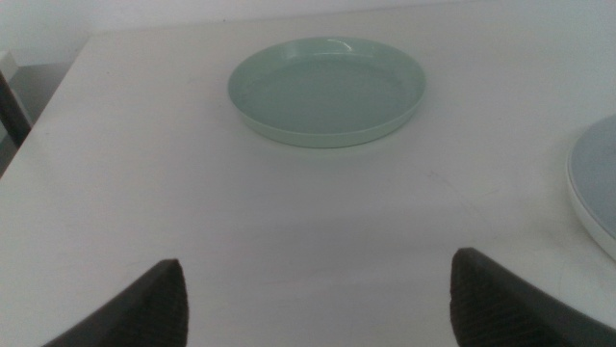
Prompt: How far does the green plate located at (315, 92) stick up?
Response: 16 mm

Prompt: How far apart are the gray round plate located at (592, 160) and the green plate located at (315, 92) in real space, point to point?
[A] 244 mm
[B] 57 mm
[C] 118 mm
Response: A

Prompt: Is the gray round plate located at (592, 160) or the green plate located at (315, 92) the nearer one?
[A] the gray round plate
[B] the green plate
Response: A

